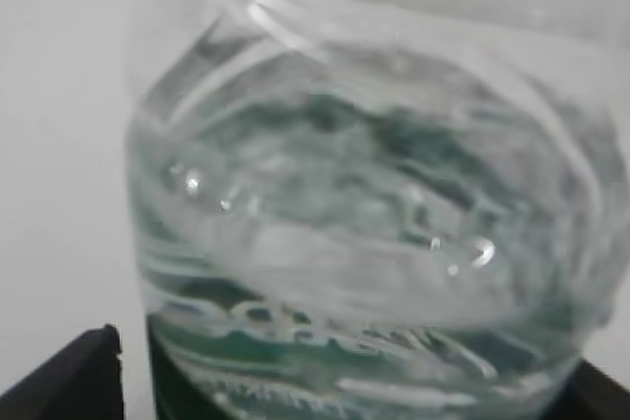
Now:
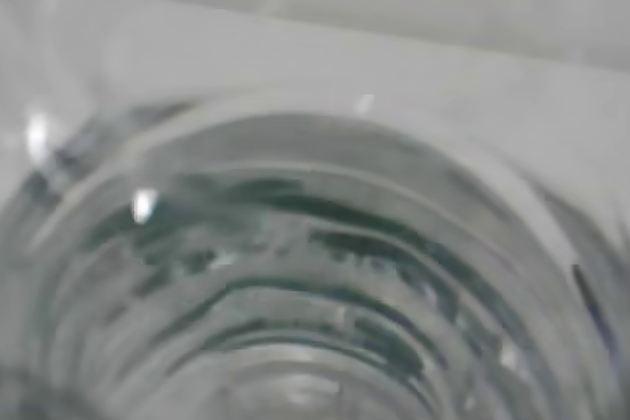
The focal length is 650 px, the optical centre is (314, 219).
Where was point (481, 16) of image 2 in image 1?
out of view
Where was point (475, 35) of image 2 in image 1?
[509, 14]
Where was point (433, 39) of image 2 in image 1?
[468, 18]
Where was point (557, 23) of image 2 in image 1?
[589, 4]
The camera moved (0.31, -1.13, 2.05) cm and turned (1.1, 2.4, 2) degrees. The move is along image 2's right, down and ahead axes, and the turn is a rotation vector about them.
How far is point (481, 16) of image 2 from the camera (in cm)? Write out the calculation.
In image 1: out of view, so can't triangulate
Estimated depth ~ 34.5 cm
